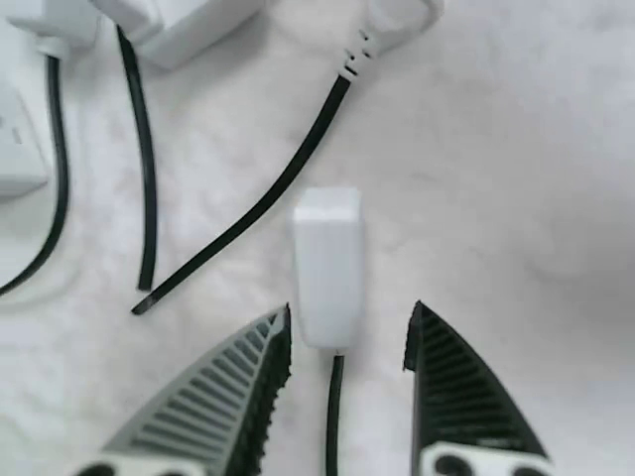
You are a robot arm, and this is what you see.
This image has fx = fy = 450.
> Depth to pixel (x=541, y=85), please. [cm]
14.8 centimetres
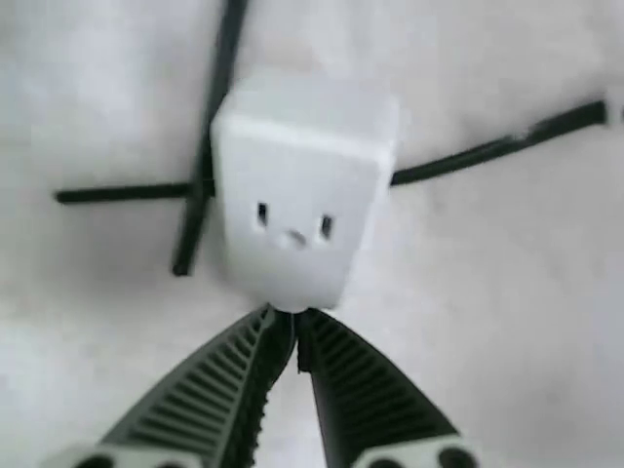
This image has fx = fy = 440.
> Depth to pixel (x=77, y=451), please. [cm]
7.3 centimetres
